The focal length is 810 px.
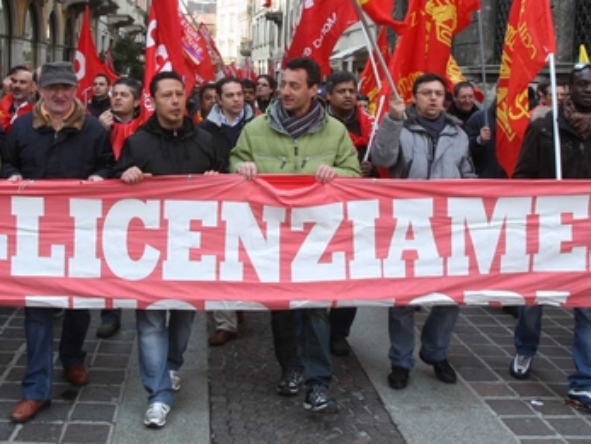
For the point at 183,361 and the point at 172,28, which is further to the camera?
the point at 172,28

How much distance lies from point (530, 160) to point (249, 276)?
1.86 meters

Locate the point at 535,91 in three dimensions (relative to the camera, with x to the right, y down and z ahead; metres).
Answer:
(2.52, -1.38, 8.53)

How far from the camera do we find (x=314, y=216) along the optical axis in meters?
4.39

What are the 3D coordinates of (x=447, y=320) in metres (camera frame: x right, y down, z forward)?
(0.89, 0.57, 4.85)

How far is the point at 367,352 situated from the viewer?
5453mm

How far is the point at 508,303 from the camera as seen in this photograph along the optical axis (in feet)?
14.7

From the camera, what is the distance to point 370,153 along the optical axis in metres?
4.90

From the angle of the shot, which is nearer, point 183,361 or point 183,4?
point 183,361

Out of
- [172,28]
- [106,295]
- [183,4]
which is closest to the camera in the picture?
[106,295]

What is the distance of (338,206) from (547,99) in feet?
12.1

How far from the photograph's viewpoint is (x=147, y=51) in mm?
6293

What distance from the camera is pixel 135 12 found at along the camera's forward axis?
49.2 m

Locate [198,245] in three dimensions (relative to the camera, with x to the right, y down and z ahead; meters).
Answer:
(-0.53, 0.13, 4.37)

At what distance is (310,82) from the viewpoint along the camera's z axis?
14.3 feet

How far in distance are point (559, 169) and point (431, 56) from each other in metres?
2.73

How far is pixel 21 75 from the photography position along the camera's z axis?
7.47m

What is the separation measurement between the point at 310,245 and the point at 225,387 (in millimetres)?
1042

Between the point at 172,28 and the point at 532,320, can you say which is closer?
the point at 532,320

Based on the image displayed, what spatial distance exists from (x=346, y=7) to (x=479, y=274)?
14.2 feet

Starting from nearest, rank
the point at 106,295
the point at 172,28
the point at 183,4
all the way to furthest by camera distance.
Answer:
1. the point at 106,295
2. the point at 172,28
3. the point at 183,4

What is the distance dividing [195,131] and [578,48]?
31.9 feet

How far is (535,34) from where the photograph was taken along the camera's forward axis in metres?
5.24
